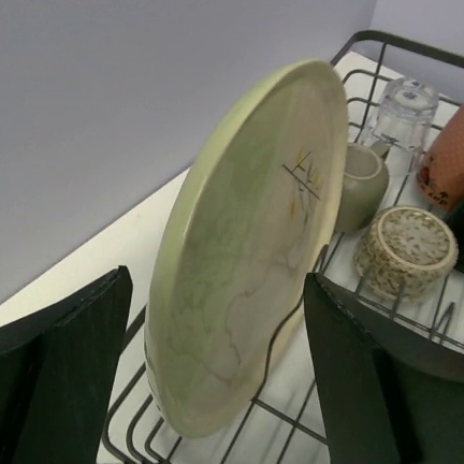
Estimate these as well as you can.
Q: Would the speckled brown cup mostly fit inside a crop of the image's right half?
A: yes
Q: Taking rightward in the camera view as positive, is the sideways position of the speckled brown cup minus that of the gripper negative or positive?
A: positive
